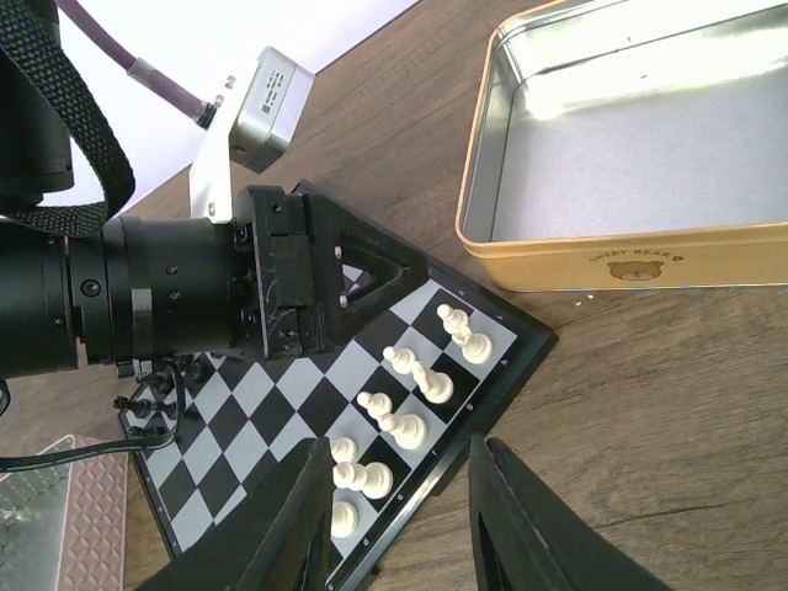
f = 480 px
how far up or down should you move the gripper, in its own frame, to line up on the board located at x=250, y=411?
down by 156 mm
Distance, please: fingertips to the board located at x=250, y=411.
roughly 284 mm
